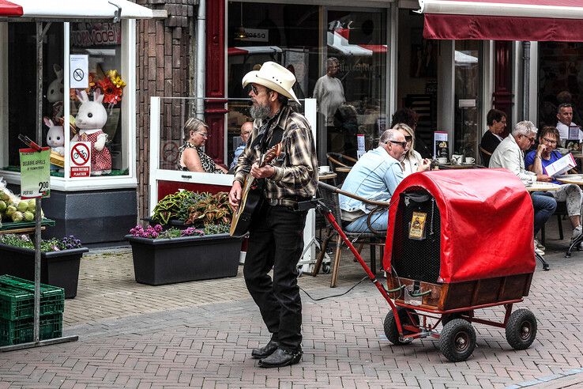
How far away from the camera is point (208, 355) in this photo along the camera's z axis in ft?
22.5

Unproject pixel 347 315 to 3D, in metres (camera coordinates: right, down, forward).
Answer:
(0.42, 0.91, 8.09)

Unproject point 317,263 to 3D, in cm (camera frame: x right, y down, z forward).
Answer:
(23, 63, 972)

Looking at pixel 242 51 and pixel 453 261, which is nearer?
pixel 453 261

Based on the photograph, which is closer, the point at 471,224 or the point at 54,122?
the point at 471,224

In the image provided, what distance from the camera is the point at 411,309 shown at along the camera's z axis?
7.01 meters

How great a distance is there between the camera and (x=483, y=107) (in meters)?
14.6

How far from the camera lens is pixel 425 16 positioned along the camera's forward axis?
10461 mm

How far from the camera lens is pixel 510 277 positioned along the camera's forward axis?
7.04m

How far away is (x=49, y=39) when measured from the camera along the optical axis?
1135cm

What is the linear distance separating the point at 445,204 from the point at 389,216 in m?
0.51

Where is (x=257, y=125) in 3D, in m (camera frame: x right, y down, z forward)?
(-0.21, -0.43, 6.70)

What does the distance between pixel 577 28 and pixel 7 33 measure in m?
6.22

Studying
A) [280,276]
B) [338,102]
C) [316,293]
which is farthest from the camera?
[338,102]

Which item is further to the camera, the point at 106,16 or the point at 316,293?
the point at 316,293

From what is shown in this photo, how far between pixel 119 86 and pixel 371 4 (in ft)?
11.6

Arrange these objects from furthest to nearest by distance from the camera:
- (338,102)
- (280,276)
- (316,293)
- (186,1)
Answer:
(338,102) > (186,1) > (316,293) > (280,276)

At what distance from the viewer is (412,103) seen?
48.3ft

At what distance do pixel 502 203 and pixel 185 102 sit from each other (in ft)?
15.3

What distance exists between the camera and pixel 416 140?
13.7 metres

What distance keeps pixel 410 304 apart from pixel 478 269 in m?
0.51

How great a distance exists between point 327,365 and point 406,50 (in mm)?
8678

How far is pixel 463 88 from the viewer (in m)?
14.6
